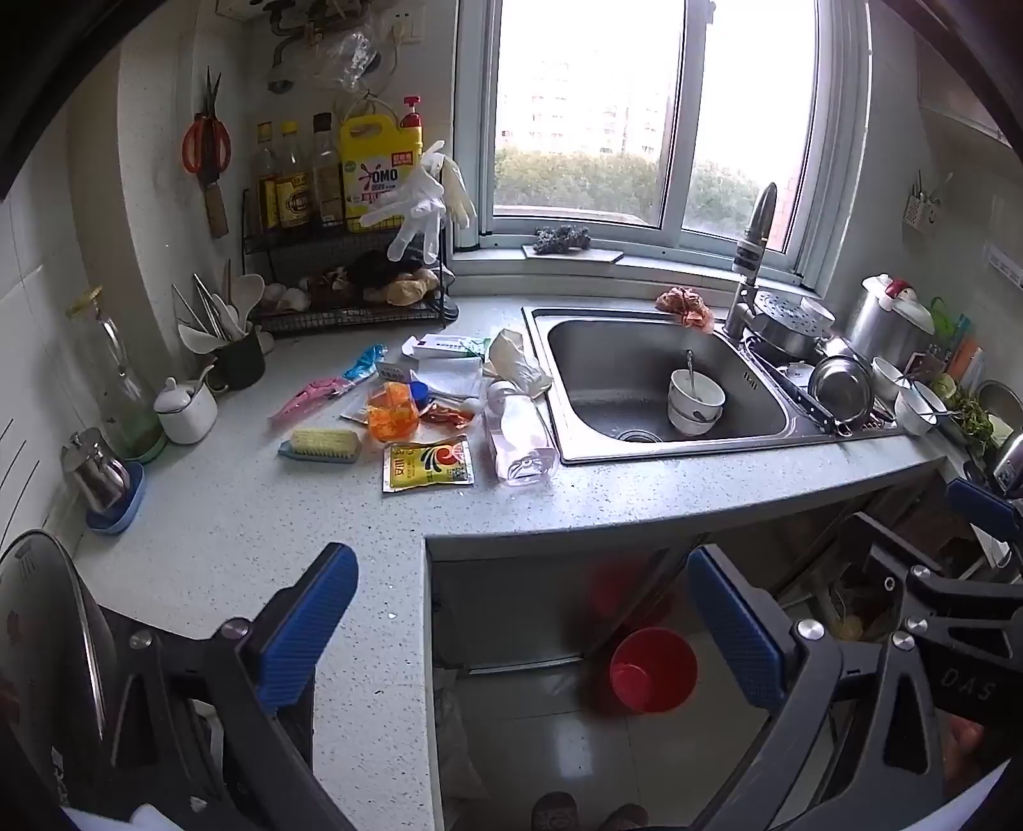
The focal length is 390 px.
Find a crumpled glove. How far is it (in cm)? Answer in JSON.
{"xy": [515, 365], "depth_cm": 49.8}
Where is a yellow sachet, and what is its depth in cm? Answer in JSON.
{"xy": [427, 465], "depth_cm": 41.5}
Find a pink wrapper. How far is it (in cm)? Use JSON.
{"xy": [307, 394], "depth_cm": 46.7}
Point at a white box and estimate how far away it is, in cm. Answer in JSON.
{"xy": [442, 346], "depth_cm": 55.4}
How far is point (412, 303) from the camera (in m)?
0.62
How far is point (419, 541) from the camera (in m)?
0.35
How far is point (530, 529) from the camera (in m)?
0.37
